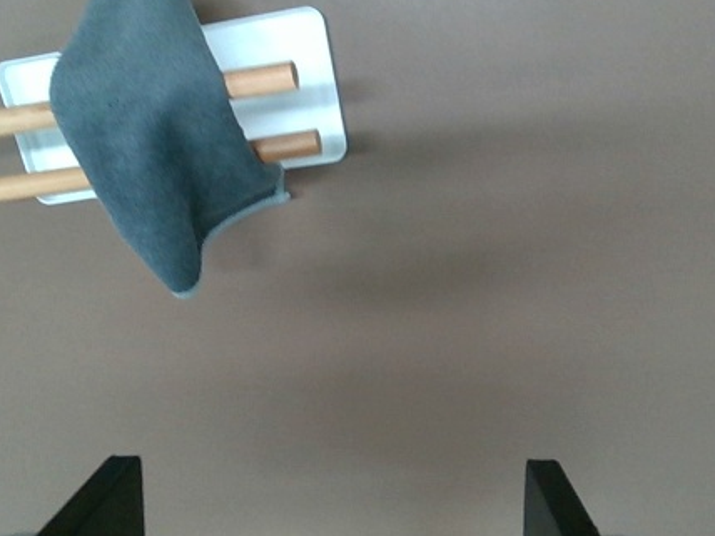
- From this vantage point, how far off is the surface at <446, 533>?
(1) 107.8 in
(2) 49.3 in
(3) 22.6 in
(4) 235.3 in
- (3) 22.6 in
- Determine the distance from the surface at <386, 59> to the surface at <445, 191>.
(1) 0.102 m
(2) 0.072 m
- (1) 0.102 m
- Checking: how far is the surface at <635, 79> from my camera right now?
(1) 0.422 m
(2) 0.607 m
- (1) 0.422 m
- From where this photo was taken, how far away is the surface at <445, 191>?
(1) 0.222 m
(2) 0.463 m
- (2) 0.463 m
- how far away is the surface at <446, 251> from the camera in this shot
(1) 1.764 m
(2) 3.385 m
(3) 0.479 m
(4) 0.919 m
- (3) 0.479 m
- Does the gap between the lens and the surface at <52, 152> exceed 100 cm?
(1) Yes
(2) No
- (2) No
